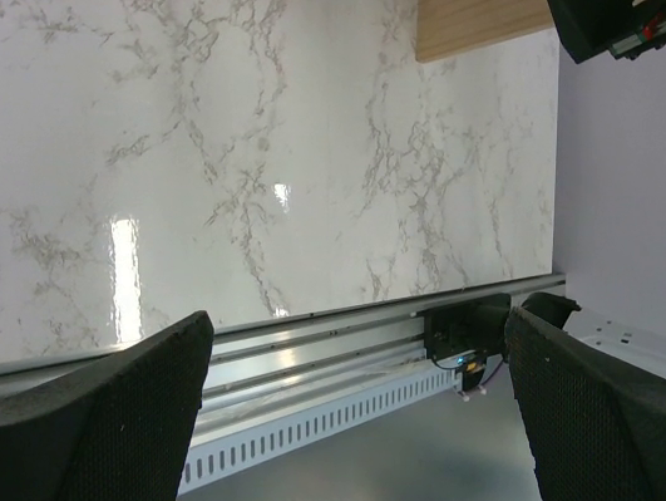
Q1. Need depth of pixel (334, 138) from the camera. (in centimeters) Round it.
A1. around 52 cm

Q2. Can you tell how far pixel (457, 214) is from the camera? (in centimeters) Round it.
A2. around 67 cm

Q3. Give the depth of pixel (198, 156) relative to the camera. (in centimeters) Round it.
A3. around 43 cm

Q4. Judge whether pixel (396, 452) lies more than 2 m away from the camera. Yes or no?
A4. no

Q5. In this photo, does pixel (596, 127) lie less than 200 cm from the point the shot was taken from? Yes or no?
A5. yes

